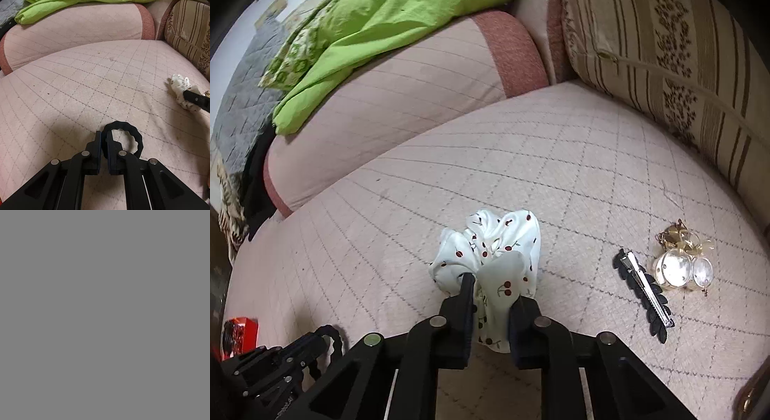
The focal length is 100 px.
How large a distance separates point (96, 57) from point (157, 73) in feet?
0.53

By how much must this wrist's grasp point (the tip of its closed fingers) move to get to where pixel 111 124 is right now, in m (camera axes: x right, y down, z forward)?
(0.011, -0.012, 0.003)

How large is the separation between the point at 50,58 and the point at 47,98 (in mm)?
184

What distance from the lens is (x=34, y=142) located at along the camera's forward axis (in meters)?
0.12

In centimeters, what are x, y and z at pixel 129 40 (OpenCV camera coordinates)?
(9.7, -25.8, 33.1)

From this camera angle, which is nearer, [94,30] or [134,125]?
[134,125]

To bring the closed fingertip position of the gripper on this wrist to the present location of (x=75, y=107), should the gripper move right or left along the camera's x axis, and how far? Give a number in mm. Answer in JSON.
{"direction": "left", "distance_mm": 48}

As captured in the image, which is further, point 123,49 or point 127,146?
point 123,49

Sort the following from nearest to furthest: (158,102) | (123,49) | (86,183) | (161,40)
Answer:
(86,183) → (158,102) → (123,49) → (161,40)

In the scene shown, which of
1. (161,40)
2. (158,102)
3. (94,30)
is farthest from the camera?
(161,40)

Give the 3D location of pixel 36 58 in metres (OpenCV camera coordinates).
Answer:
(-0.283, -0.196, 0.302)

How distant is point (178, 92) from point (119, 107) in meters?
0.12

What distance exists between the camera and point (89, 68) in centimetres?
21.4

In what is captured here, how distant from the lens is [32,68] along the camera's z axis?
0.24 metres

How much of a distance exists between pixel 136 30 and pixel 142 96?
1.194ft

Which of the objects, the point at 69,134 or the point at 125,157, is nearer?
the point at 125,157

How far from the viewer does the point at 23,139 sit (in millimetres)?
123

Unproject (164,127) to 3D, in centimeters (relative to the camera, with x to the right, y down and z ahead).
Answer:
(9.6, 3.5, 13.5)

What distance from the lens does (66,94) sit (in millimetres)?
176

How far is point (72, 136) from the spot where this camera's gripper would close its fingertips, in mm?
46

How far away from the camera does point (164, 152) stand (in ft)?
0.37

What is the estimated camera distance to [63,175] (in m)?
0.06

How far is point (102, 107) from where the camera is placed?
15.8 centimetres

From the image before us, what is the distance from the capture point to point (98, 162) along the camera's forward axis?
2.75 inches

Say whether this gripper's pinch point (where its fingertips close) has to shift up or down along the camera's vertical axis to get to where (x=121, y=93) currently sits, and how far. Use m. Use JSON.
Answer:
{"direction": "up", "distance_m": 0.058}

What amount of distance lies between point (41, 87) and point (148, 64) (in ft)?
0.87
